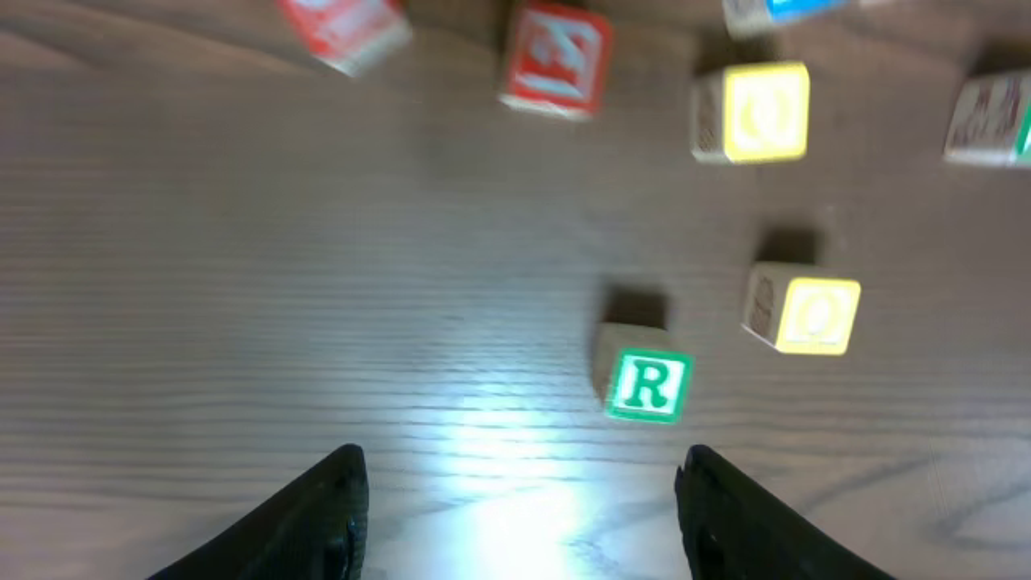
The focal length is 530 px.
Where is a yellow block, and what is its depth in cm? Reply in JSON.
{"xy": [767, 87], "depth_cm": 17.7}
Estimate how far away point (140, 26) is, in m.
0.181
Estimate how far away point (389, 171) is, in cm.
20.2
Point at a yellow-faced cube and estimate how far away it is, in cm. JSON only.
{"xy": [799, 303], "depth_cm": 20.0}
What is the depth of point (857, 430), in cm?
25.4
